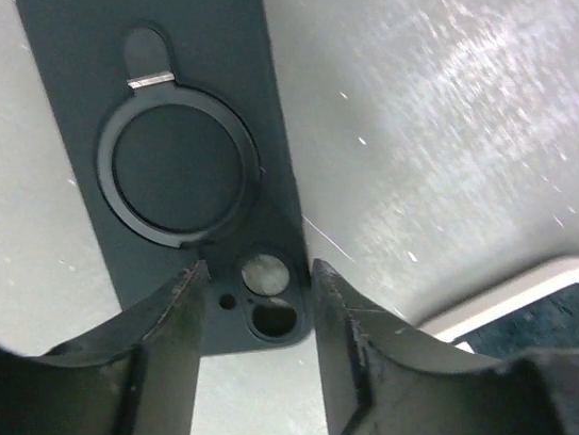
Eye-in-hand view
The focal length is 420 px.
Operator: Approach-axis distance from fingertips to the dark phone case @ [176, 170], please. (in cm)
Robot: 2.1 cm.
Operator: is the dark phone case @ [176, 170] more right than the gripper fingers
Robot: No.
